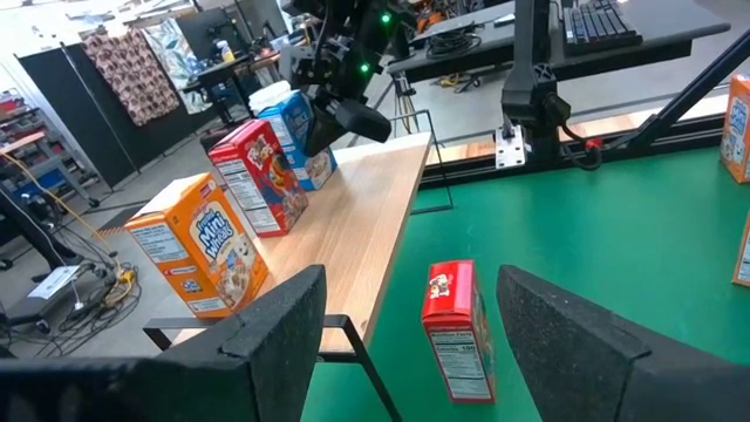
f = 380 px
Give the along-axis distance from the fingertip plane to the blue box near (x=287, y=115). 40.8 centimetres in the pointing direction.
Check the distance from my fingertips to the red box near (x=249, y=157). I'd put it at 34.9 centimetres.
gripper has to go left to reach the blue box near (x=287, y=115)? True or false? True.
